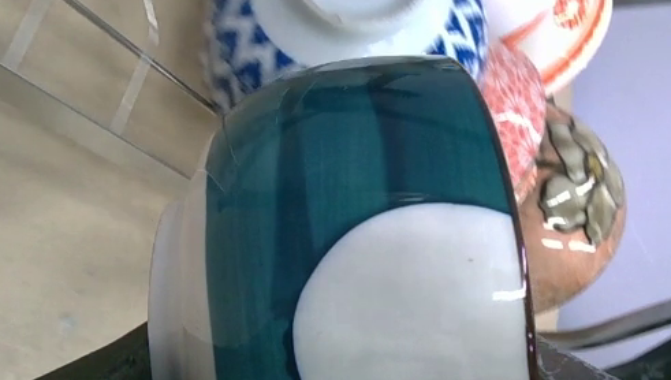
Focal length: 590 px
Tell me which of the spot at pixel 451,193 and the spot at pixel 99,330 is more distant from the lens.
It would be the spot at pixel 99,330.
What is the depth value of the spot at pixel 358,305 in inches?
Maybe 3.3 in.
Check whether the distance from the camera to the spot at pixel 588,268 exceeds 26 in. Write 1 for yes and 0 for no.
0
